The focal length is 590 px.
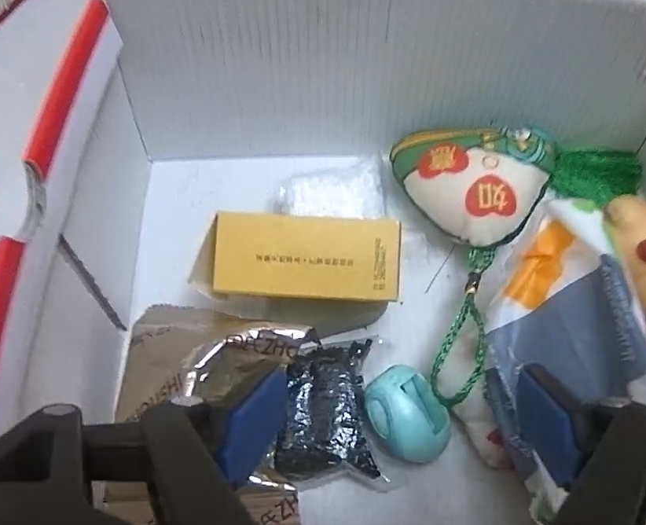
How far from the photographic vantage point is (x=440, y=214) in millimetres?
255

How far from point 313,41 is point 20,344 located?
171mm

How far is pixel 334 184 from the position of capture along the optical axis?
27.1 centimetres

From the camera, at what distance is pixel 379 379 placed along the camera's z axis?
21.7 cm

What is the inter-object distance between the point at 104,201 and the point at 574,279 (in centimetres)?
18.6

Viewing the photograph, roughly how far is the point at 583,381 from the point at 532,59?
154 millimetres

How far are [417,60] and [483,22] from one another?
0.116 feet

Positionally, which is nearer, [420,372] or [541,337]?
[541,337]

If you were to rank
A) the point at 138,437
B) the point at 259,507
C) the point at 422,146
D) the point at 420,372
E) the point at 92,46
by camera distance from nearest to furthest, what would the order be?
the point at 138,437
the point at 259,507
the point at 92,46
the point at 420,372
the point at 422,146

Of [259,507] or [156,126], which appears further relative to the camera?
[156,126]

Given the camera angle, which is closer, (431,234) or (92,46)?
(92,46)

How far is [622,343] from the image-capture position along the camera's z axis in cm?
16.2

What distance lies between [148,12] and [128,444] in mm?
194

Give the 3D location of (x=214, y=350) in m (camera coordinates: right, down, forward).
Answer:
(-0.035, 0.029, 0.188)

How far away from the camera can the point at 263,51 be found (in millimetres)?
247

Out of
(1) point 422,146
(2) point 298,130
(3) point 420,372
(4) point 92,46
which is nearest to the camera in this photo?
(4) point 92,46

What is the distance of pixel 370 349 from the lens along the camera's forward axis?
238 millimetres

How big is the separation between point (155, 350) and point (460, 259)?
0.147 m

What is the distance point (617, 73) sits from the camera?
0.248m

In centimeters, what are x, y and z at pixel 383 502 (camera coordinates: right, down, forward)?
(2.2, 9.5, 21.8)

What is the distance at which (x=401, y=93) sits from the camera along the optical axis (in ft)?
0.883

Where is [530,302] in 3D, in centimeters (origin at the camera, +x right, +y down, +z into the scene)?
(7.1, 1.4, 19.3)

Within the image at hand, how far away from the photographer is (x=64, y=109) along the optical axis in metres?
0.187
